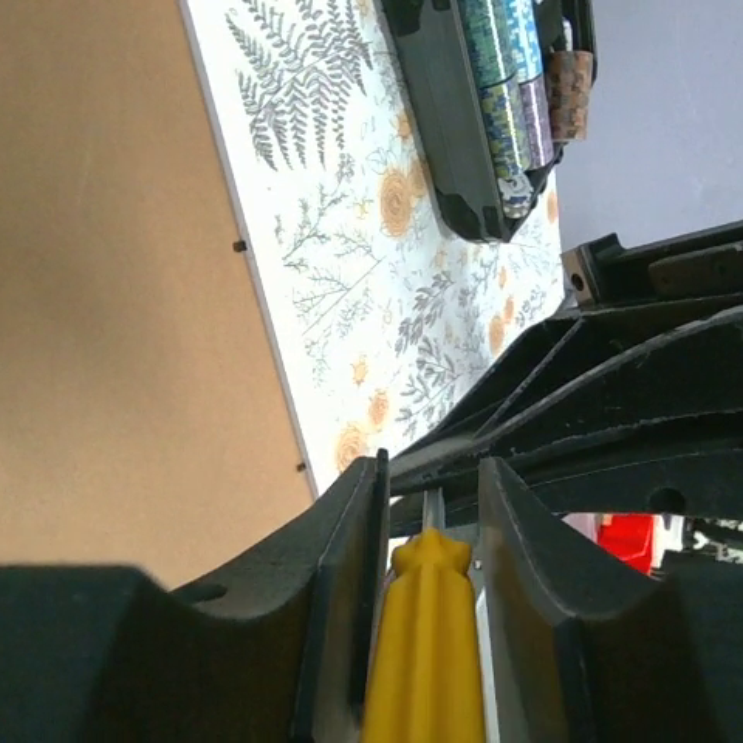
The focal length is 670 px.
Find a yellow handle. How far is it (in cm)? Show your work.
Pixel: (423, 681)
Edges: (378, 636), (475, 636)
Apparent size = 475 - 378 = 97 px
Real size ~ 1.5 cm
Depth = focal length * real size / apparent size = 670 * 1.5 / 97 = 10.4 cm
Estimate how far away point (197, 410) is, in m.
0.279
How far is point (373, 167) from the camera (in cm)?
42.6
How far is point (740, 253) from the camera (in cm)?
14.1
